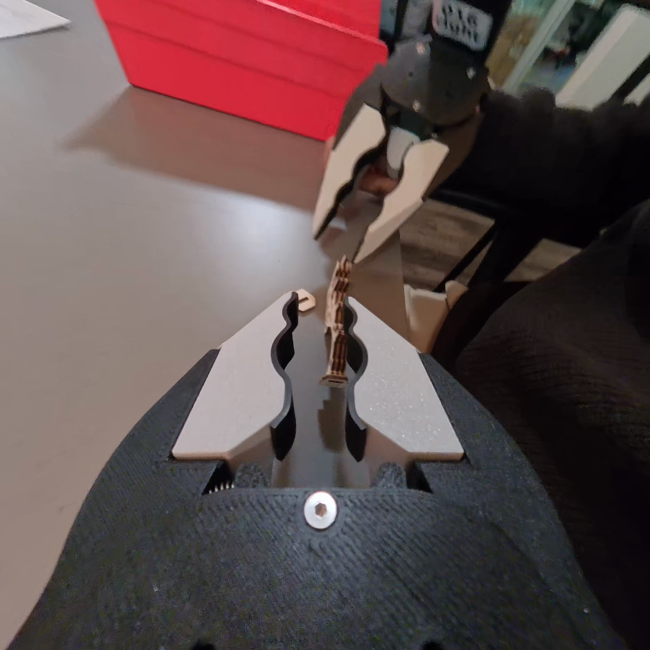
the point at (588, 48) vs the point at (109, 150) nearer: The point at (109, 150).
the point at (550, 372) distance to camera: 185 millimeters.
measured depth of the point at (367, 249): 205 millimeters.
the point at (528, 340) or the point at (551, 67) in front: The point at (528, 340).
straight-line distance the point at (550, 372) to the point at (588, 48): 5821 millimeters.
